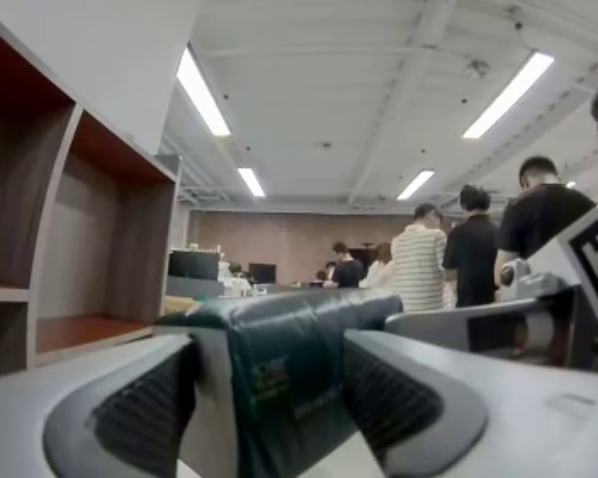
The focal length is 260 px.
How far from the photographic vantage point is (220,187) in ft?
14.499

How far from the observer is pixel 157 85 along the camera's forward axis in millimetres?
528

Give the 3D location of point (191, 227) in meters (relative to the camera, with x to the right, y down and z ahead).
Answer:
(-2.165, -0.218, 4.851)

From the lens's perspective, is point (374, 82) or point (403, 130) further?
point (403, 130)

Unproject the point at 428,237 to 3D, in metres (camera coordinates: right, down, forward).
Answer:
(0.896, -0.001, 1.701)

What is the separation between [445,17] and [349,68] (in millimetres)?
981

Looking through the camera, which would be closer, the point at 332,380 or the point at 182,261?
the point at 332,380

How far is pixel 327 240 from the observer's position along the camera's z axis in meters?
4.935

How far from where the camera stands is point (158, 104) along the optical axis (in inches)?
21.57

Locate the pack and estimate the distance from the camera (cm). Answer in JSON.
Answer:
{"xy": [281, 378], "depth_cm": 10.4}

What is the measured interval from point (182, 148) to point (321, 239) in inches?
116.74

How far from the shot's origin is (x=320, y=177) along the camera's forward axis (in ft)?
14.376

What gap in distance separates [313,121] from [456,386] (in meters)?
3.139

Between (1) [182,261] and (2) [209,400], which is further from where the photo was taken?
(1) [182,261]

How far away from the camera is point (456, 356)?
0.273 ft

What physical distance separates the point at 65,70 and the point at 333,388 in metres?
0.527

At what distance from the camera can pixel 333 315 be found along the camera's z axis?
12.3 centimetres

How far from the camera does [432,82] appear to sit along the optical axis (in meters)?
2.121
